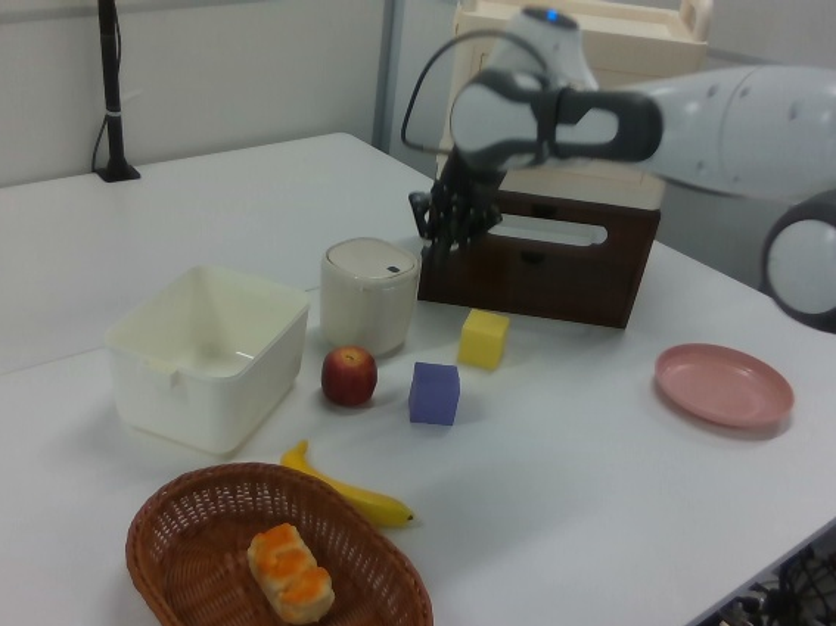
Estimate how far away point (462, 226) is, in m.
1.168
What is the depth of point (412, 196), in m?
1.147
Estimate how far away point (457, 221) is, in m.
1.170
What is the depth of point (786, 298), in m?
0.657
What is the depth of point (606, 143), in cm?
80.0
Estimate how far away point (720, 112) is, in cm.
73.8
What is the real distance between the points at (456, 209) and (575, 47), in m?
0.254
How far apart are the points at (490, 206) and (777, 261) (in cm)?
53.7
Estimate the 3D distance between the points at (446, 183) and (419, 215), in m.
0.056
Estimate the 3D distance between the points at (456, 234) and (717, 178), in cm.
45.9
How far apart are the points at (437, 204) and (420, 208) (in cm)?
2.2
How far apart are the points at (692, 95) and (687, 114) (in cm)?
1.7
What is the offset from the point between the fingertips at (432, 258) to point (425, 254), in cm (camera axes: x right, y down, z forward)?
-1.1, -0.4, -1.8
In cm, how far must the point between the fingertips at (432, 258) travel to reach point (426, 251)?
2.5
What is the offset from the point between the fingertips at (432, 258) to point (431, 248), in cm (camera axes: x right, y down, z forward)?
-0.4, -1.1, -3.0
